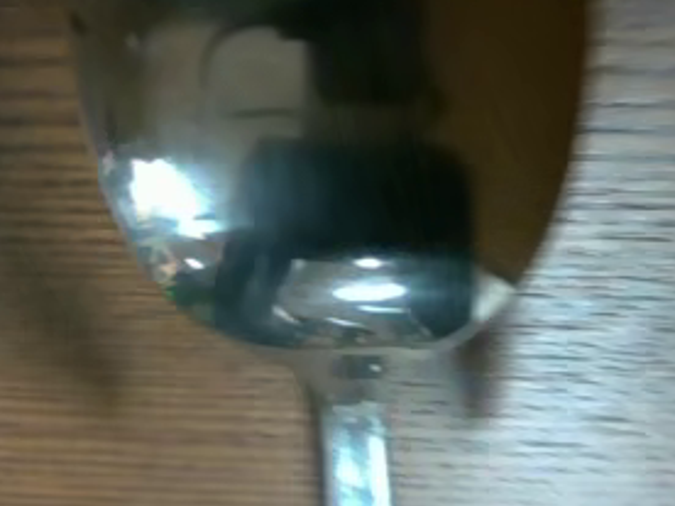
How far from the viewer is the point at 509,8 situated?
2.81 inches

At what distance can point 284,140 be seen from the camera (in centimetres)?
7.3

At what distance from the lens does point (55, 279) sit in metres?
0.09

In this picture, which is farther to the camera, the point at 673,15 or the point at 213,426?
the point at 213,426

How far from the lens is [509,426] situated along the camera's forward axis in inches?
4.08

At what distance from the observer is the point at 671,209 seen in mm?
85

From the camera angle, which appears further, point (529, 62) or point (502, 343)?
point (502, 343)

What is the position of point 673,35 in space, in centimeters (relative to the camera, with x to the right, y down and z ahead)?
(3.1, -2.0, 7.4)

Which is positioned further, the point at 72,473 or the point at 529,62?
the point at 72,473

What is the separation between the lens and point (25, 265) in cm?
9.2

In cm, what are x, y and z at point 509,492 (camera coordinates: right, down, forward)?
(2.4, 3.4, 11.1)

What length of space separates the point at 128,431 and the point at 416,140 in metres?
0.06

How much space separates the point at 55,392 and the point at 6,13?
1.97 inches

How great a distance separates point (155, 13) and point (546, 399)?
0.215 ft

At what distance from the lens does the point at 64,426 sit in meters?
0.11

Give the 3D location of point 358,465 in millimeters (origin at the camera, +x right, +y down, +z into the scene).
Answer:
(3, 29, 108)

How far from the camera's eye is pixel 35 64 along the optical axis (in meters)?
0.08

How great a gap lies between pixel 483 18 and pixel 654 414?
58 mm

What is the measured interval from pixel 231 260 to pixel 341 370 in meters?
0.03

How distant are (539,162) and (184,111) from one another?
35 millimetres

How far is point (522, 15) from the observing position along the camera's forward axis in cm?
7.2
